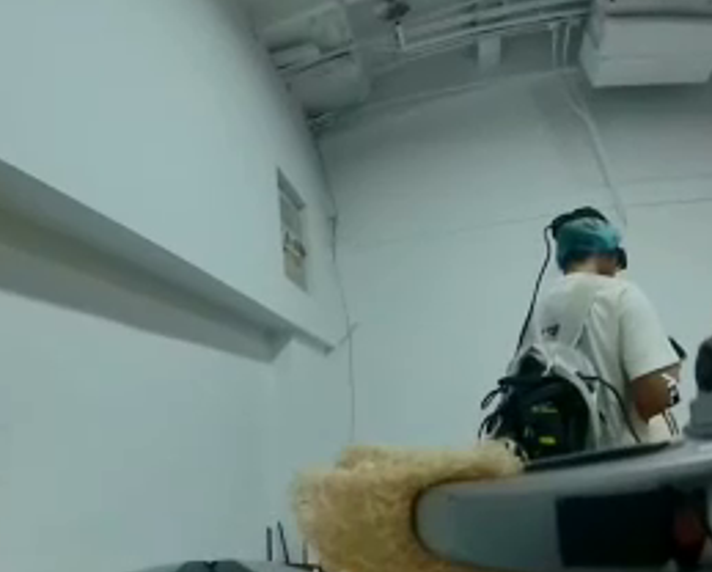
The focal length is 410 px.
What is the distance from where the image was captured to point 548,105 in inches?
99.92

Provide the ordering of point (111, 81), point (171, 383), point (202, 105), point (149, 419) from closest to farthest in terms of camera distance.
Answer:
point (111, 81)
point (149, 419)
point (171, 383)
point (202, 105)

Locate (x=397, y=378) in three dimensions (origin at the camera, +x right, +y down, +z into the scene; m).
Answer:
(0.229, 0.481, 2.251)

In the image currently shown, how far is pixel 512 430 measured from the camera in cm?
104.1

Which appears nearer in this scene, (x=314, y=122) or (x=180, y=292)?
(x=180, y=292)

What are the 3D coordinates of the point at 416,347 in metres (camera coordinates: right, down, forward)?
(0.325, 0.322, 2.284)

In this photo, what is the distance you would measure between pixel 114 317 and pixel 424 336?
5.679ft

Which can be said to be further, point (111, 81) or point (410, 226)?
point (410, 226)

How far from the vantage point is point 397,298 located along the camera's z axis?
7.799 ft

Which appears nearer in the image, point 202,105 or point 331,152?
point 202,105

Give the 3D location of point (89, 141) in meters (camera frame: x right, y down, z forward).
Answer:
(-0.481, -0.299, 0.669)

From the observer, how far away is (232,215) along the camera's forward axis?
4.155ft

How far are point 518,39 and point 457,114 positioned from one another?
0.71 meters

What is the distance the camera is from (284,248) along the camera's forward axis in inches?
67.22

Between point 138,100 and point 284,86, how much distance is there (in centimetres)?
160.4

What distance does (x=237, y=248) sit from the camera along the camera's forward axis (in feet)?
4.14

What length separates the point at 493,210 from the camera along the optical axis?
7.966 feet

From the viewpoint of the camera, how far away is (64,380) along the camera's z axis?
66.3 centimetres

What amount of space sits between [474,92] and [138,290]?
242.4cm

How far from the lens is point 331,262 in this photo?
2384mm

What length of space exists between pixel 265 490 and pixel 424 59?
269.0 cm

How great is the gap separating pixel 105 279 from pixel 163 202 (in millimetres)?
231

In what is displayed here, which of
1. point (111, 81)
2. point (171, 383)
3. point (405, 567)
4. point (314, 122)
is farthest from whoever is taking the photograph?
point (314, 122)
